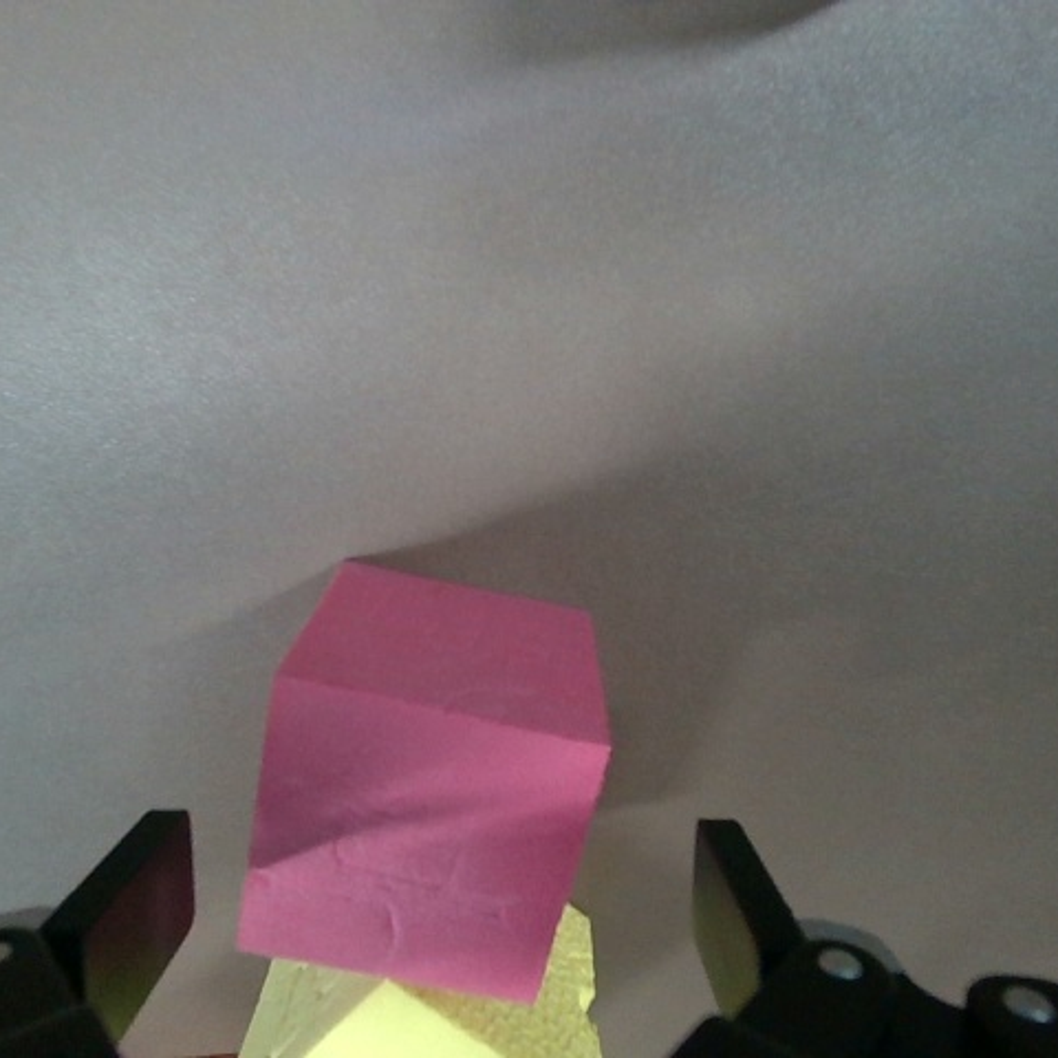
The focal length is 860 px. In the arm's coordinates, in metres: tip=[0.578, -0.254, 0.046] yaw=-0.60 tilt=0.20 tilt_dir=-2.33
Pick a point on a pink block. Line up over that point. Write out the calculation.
Pink block: pixel (435, 761)
Going straight down, the gripper lands at: (444, 861)
Gap right in the picture ≈ 0.000 m
Gap up in the picture ≈ 0.027 m
Picture right, in the arm's axes = (cos(yaw), sin(yaw)) = (cos(-0.60), sin(-0.60)) = (0.825, -0.565)
Picture up, in the arm's axes = (-sin(yaw), cos(yaw)) = (0.565, 0.825)
Move = gap right × picture right + gap up × picture up = 0.000 × (0.825, -0.565) + 0.027 × (0.565, 0.825) = (0.015, 0.022) m
New position = tip + move = (0.578, -0.254) + (0.015, 0.022) = (0.593, -0.232) m
Length of the move = √(0.015² + 0.022²) = 0.027 m
Lined up already (within 0.02 m)? 0.027 ≥ 0.02, so no
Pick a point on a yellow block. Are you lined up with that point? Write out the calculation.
Yellow block: pixel (318, 1012)
Going straight down, the gripper lands at: (444, 861)
Gap right in the picture ≈ -0.029 m
Gap up in the picture ≈ -0.042 m
Picture right, in the arm's axes = (cos(yaw), sin(yaw)) = (cos(-0.60), sin(-0.60)) = (0.825, -0.565)
Picture up, in the arm's axes = (-sin(yaw), cos(yaw)) = (0.565, 0.825)
Move = gap right × picture right + gap up × picture up = -0.029 × (0.825, -0.565) + (-0.042) × (0.565, 0.825) = (-0.048, -0.018) m
New position = tip + move = (0.578, -0.254) + (-0.048, -0.018) = (0.530, -0.272) m
Length of the move = √((-0.048)² + (-0.018)²) = 0.051 m
Lined up (within 0.02 m)? 0.051 ≥ 0.02, so no
